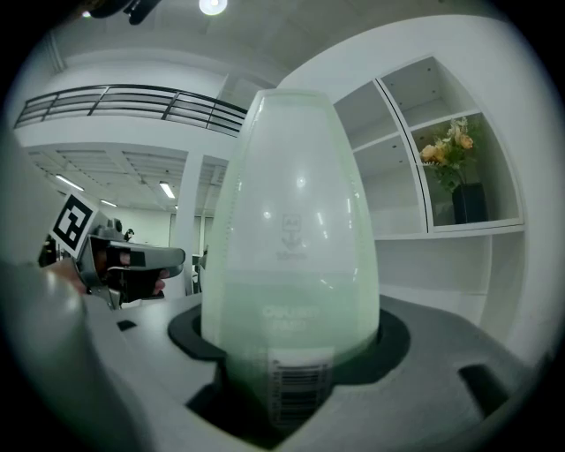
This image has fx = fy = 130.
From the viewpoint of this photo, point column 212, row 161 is 175.7 cm away.
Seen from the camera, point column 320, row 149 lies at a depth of 7.9 cm.
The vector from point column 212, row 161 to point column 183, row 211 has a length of 87.8 cm.
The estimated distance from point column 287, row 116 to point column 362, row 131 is 79.4 cm.
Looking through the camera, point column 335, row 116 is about 9.8 cm away.
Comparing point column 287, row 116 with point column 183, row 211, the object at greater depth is point column 183, row 211.
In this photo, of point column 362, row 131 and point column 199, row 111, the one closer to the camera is point column 362, row 131.
